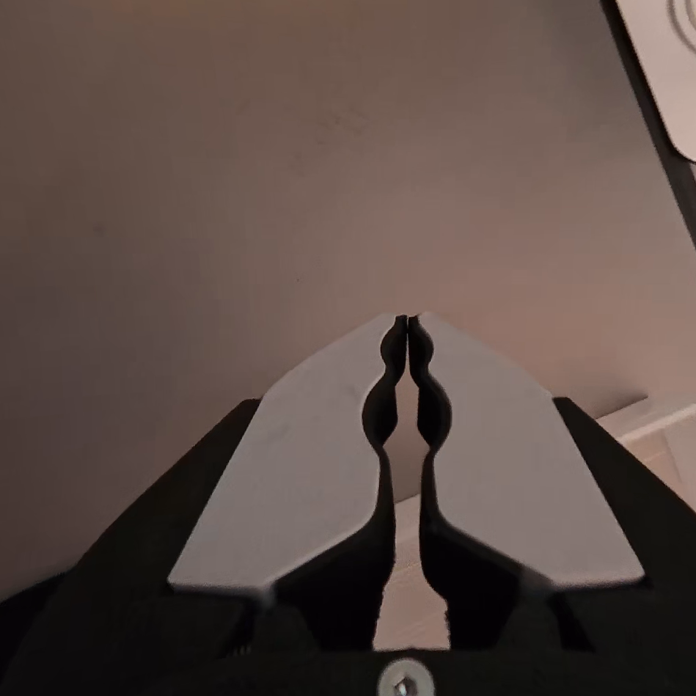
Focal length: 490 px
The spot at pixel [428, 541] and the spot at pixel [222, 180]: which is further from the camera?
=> the spot at pixel [222, 180]
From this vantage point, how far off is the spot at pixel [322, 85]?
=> 34.5 cm
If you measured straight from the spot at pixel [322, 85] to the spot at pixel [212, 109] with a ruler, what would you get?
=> 7.5 cm
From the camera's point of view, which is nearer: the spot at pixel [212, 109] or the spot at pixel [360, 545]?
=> the spot at pixel [360, 545]
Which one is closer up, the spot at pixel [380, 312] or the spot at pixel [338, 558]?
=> the spot at pixel [338, 558]
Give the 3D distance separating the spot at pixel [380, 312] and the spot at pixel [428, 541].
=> 26.8 cm
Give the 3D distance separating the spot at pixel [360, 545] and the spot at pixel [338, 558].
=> 0.3 cm
